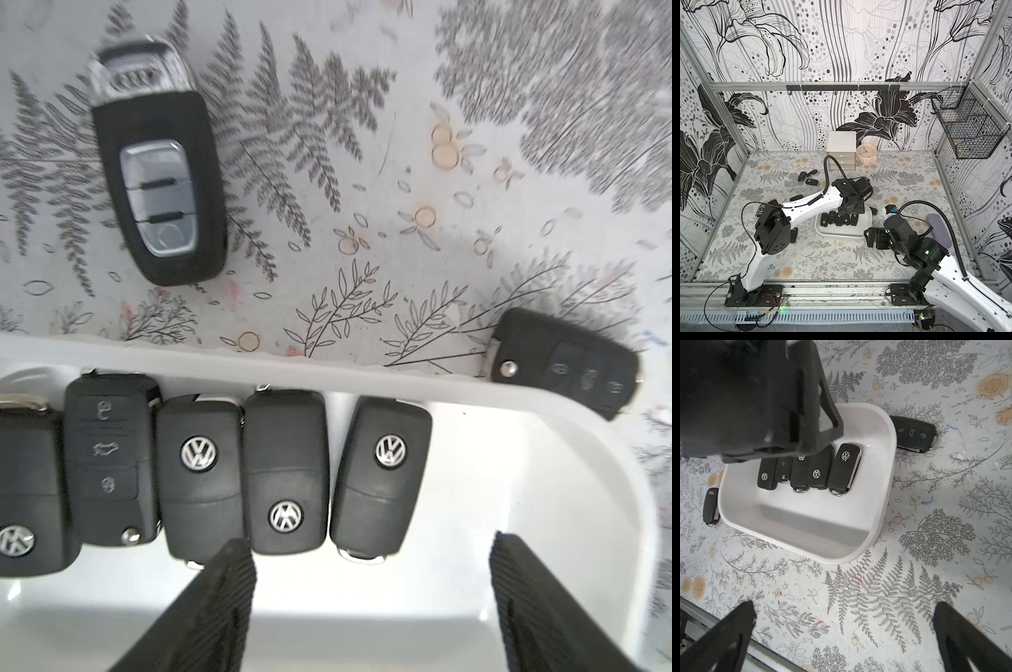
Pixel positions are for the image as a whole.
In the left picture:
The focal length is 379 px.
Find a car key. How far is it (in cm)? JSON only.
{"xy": [381, 476], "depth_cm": 15.1}
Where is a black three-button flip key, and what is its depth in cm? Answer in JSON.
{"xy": [563, 363], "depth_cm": 15.2}
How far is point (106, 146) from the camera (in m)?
0.131
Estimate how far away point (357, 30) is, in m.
0.143
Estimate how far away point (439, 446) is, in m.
0.169
